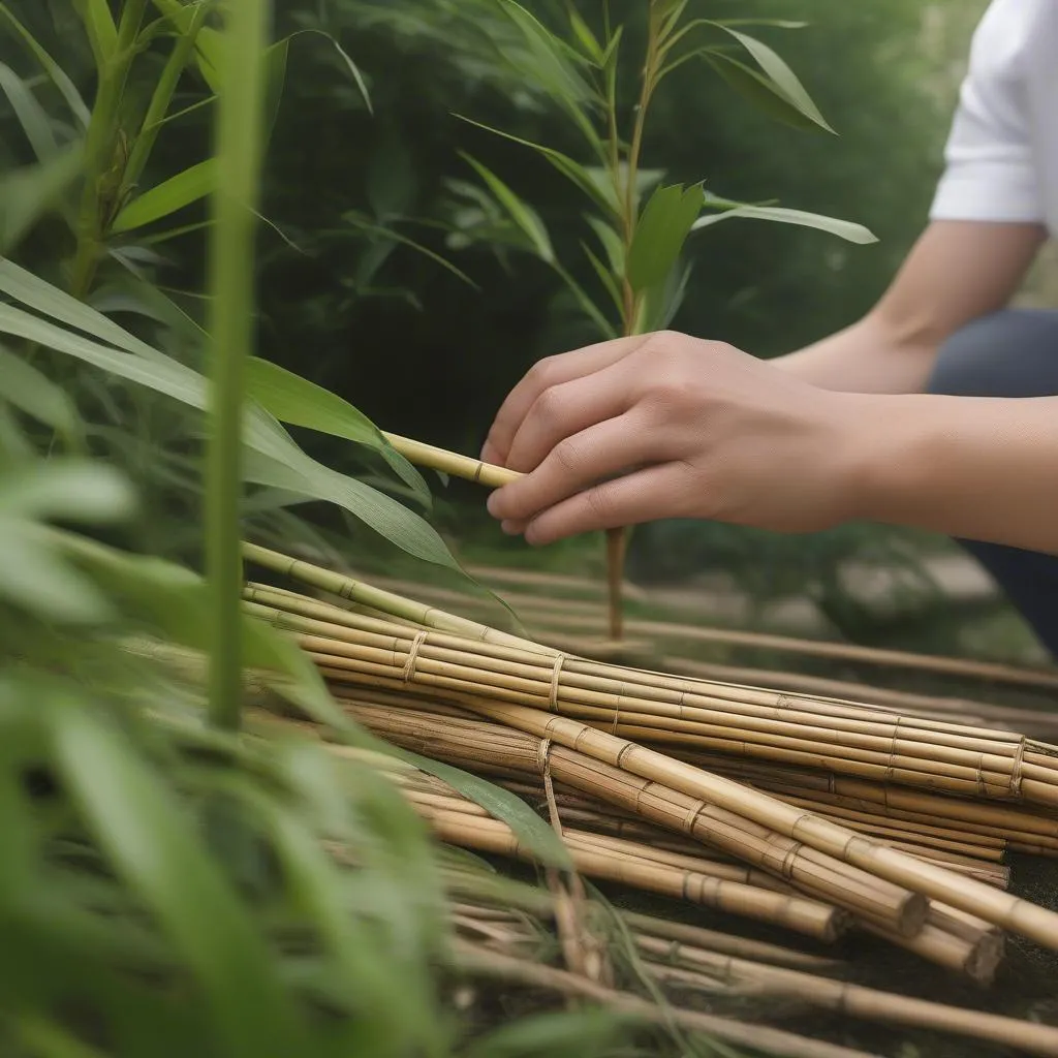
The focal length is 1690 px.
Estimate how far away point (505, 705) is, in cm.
71.2
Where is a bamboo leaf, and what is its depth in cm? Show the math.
Position in the image: (789, 218)
Endpoints: (698, 218), (876, 237)
Span in the image = √((876 − 698)² + (237 − 218)²) = 179 px
True span ≈ 8.3 cm
Distance = focal length × true span / span in the image = 1690 × 8.3 / 179 = 78.4 cm
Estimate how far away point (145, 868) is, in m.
0.447
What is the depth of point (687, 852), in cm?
66.5
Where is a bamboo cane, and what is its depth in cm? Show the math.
Position in the image: (650, 876)
Endpoints: (425, 816), (846, 927)
Span in the image = √((846 − 425)² + (927 − 816)²) = 435 px
True span ≈ 16.3 cm
Distance = focal length × true span / span in the image = 1690 × 16.3 / 435 = 63.3 cm
